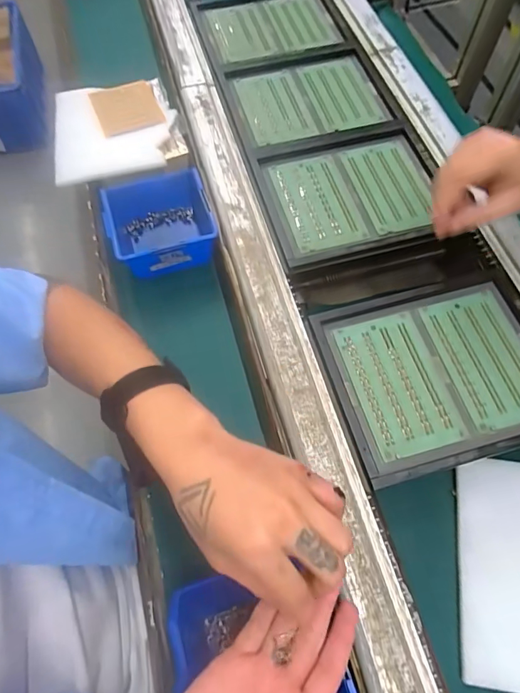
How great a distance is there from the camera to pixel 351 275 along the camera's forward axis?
0.582 m

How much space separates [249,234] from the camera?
0.499 metres

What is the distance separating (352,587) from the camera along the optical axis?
1.137ft

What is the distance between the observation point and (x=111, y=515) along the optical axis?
0.354 meters

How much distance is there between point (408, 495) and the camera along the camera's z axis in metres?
0.484

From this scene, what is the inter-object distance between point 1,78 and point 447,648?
1.800m

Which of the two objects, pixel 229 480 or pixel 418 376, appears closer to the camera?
pixel 229 480

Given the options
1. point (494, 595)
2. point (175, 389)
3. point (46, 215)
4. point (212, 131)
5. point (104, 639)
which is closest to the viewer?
point (175, 389)

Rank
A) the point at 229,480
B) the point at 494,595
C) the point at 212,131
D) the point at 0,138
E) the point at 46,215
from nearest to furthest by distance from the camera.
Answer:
the point at 229,480, the point at 494,595, the point at 212,131, the point at 0,138, the point at 46,215

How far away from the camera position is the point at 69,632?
0.358m

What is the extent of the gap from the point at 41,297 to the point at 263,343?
0.672 feet

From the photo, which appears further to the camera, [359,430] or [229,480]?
[359,430]

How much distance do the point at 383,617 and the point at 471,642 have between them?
0.159m

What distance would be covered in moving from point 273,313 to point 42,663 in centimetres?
34.6

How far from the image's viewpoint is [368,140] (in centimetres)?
57.8

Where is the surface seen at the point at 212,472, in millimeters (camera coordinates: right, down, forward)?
(-32, 84, 294)

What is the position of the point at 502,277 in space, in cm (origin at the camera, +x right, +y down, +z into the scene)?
(25.9, -7.3, 47.0)

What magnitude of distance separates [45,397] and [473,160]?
71.8 cm

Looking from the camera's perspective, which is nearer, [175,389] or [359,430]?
[175,389]

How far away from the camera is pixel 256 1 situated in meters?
0.696

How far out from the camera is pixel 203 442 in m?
0.312

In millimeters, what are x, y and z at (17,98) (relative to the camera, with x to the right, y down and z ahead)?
(-767, -787, 1396)

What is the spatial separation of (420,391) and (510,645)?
0.253 metres
